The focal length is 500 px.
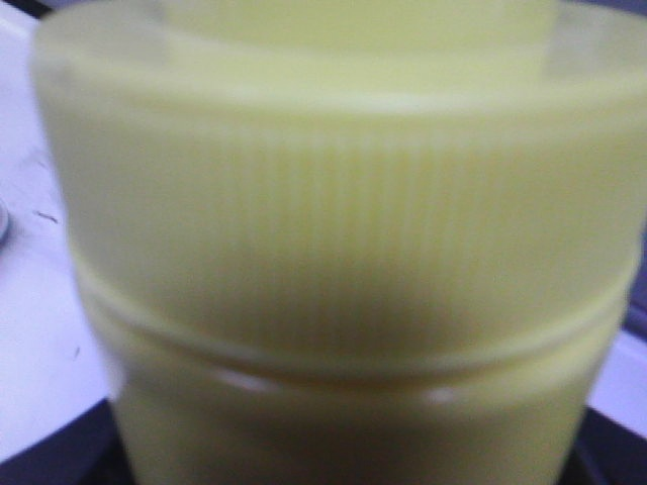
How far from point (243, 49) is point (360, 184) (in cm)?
6.5

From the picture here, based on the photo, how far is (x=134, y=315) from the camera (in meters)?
0.122

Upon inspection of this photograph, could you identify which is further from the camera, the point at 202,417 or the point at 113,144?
the point at 113,144

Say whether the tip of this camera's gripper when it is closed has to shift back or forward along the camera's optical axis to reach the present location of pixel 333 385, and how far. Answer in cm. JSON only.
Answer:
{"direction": "back", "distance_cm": 2.3}

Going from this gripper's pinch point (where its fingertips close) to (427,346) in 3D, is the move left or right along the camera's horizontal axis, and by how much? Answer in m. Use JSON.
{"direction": "right", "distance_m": 0.027}

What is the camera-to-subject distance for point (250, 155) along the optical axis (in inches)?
4.73

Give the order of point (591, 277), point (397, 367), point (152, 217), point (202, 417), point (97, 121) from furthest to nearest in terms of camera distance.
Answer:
point (591, 277) > point (97, 121) > point (152, 217) > point (397, 367) > point (202, 417)

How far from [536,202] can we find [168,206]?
102 millimetres

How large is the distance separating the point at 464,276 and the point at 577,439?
0.193 feet

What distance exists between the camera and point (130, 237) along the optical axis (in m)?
0.130

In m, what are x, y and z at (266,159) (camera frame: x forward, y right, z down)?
(0.120, -0.013, -0.017)

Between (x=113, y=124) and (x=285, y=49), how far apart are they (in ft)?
0.181

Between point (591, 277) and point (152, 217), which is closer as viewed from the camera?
point (152, 217)

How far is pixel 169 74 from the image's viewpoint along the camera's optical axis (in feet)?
0.464

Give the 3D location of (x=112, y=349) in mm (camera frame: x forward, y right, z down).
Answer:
(128, -53, 30)

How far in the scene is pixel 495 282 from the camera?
0.131 m

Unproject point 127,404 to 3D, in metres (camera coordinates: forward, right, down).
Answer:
(0.067, -0.026, 0.023)

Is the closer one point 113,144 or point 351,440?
point 351,440

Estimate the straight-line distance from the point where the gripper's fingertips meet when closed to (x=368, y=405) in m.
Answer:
0.027

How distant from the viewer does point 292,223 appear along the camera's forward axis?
0.351ft

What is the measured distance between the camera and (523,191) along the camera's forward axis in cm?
14.0

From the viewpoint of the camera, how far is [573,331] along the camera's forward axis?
0.164m

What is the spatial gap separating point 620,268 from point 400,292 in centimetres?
11.5

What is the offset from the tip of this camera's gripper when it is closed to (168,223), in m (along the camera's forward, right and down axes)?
(0.002, -0.039, -0.034)

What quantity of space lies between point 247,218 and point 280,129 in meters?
0.028

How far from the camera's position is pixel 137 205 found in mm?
128

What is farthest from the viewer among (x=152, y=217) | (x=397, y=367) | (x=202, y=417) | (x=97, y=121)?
(x=97, y=121)
